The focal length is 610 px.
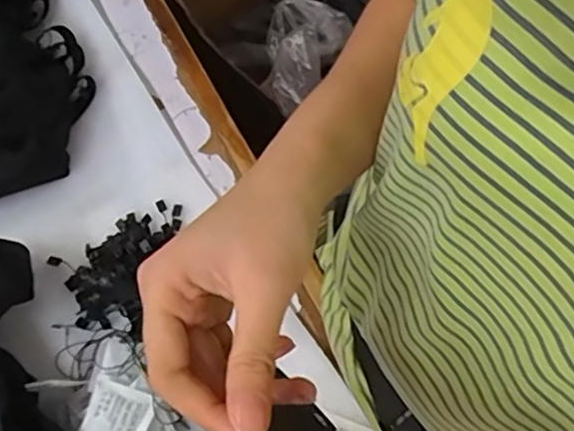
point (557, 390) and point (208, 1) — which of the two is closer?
point (557, 390)

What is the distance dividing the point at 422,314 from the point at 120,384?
21.3 cm

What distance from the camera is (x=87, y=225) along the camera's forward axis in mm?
485

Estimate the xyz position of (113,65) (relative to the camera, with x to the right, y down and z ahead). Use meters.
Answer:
(-0.164, -0.141, 0.567)

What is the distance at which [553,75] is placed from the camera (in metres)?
0.207

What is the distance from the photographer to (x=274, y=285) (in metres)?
0.240

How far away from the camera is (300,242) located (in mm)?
250

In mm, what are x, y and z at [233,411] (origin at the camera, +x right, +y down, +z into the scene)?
(-20, 74, 226)

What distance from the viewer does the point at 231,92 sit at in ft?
2.520

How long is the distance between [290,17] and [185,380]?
89.4cm

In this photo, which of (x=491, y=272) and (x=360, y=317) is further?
(x=360, y=317)

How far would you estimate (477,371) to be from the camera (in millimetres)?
282

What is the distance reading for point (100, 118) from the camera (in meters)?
0.535

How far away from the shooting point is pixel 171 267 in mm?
246

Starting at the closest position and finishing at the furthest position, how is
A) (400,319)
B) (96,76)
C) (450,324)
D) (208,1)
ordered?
(450,324)
(400,319)
(96,76)
(208,1)

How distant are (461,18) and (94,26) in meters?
0.457

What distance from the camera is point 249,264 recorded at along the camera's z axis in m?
0.241

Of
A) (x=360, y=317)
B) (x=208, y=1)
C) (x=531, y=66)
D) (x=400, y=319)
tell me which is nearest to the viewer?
(x=531, y=66)

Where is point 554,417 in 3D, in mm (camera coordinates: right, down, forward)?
(105, 80, 247)

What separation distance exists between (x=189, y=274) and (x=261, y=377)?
1.96 inches

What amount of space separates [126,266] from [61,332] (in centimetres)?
6.9

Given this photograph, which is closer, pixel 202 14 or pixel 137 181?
pixel 137 181

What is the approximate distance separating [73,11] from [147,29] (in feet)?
0.263
